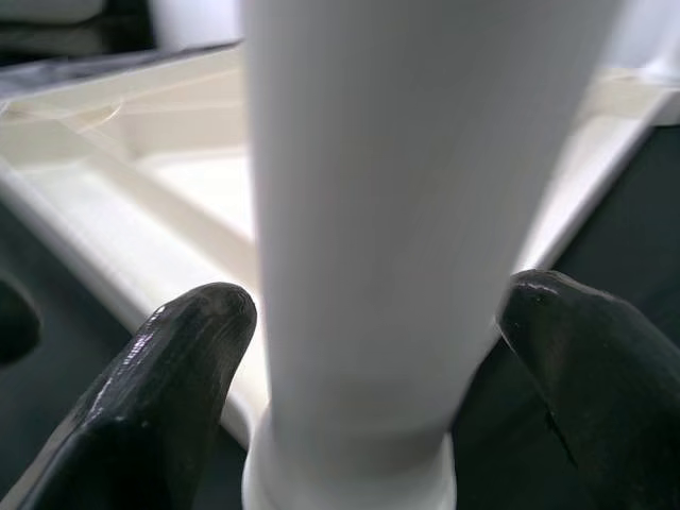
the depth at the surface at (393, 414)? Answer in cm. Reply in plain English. Looking through the camera, the surface at (393, 414) is about 7.6 cm away.
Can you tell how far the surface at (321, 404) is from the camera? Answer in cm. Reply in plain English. Seen from the camera, the surface at (321, 404) lies at a depth of 7.7 cm.
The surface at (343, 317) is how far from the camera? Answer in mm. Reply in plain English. From the viewpoint of this photo, the surface at (343, 317) is 66 mm away.
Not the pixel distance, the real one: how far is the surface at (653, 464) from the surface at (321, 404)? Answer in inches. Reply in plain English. The Euclidean distance from the surface at (653, 464) to the surface at (321, 404) measures 1.9 in.
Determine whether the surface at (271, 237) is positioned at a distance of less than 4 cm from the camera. No
